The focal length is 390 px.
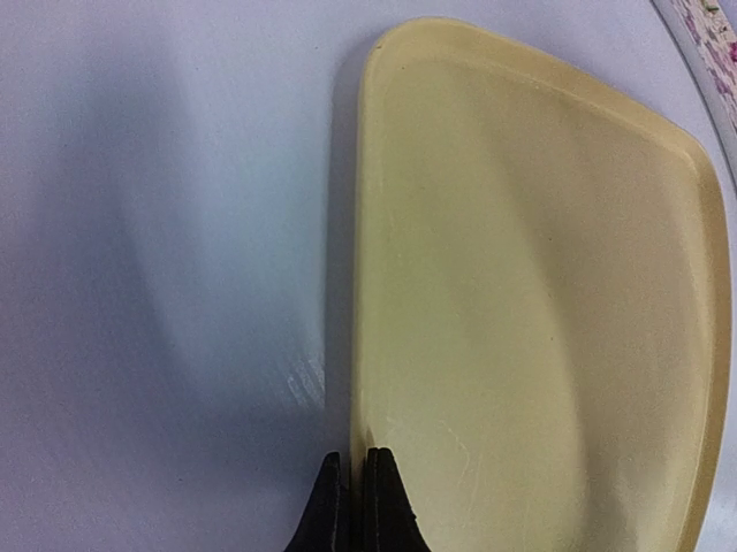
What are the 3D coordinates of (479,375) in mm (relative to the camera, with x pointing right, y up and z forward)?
(37, -33, 115)

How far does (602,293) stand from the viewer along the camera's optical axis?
0.137 meters

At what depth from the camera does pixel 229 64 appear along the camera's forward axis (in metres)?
0.099

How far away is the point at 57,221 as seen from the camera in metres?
0.082

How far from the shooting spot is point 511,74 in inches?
5.31

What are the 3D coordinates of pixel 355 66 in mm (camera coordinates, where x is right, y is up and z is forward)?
(-1, 63, 110)

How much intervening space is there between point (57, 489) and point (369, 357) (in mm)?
98

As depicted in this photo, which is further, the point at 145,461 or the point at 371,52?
the point at 371,52

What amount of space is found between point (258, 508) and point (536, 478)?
9.7cm

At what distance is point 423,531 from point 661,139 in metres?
0.216

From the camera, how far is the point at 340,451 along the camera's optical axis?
0.323ft

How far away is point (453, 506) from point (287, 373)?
7.1 centimetres

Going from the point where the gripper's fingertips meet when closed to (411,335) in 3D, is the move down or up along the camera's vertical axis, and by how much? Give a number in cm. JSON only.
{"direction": "up", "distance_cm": 3.3}

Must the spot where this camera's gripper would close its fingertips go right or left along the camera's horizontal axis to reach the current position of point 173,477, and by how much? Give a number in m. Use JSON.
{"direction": "left", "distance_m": 0.049}

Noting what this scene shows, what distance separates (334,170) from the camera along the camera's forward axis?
0.105 meters

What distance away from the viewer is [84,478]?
0.077m

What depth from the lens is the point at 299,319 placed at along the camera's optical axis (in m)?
0.099

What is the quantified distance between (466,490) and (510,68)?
0.511 ft

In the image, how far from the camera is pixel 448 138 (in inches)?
4.77

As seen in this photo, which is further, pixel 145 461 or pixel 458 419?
pixel 458 419

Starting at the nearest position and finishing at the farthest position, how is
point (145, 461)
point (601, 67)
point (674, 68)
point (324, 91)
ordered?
point (145, 461), point (324, 91), point (601, 67), point (674, 68)

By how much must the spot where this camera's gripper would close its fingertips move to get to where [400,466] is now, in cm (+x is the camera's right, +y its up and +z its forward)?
(1.2, -0.6, 1.0)

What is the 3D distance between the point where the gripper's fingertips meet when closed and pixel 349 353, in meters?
0.031

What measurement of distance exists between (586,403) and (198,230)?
148mm

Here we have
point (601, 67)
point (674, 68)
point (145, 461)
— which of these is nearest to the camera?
point (145, 461)

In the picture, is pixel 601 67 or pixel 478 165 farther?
pixel 601 67

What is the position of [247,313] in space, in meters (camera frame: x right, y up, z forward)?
(-0.028, -0.011, 0.095)
